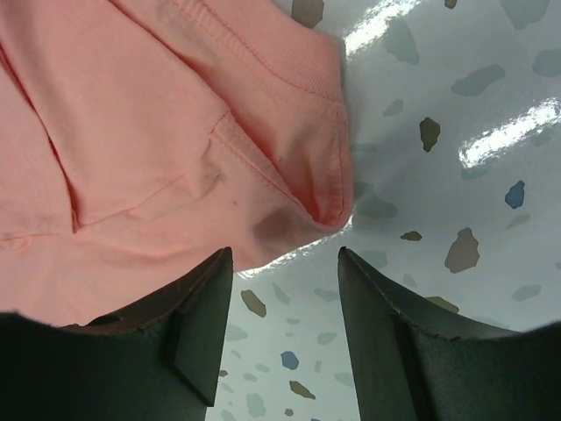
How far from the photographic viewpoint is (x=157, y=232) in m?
0.189

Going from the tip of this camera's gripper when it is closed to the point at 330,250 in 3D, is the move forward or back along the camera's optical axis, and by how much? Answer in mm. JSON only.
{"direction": "forward", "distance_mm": 21}

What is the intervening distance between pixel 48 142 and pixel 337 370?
0.680 feet

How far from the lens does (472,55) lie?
0.118 m

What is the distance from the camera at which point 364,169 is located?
0.147 m

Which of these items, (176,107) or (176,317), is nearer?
(176,317)

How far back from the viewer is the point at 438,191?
14.1 centimetres

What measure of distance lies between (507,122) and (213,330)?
12.5 centimetres

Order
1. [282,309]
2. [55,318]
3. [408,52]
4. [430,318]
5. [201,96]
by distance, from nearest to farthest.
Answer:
[430,318] < [408,52] < [201,96] < [282,309] < [55,318]

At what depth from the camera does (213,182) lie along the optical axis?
16.2 cm

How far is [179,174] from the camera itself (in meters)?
0.167

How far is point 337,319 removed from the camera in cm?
18.8

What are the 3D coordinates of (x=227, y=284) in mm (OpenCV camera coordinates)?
(-24, 27, 136)

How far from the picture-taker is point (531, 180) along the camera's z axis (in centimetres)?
12.8

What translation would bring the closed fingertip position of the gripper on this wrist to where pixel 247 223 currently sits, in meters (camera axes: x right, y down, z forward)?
(-0.018, -0.014, 0.015)

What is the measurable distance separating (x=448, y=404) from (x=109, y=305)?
231 mm

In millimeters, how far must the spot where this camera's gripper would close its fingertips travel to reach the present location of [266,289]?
53

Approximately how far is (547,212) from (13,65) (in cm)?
24.4

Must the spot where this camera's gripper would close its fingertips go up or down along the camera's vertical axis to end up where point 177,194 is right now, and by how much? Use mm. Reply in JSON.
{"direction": "up", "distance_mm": 29}

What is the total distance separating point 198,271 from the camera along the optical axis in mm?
114

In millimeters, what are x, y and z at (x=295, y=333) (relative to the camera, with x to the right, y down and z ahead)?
(5, 69, 203)

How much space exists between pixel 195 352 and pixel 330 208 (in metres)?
0.082

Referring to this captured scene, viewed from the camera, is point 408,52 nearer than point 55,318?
Yes

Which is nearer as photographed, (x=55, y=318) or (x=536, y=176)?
(x=536, y=176)

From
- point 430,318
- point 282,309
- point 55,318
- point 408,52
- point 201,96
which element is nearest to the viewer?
point 430,318

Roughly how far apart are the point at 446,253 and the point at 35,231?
24.6 cm

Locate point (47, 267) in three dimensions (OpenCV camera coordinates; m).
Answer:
(-0.176, 0.038, 0.251)
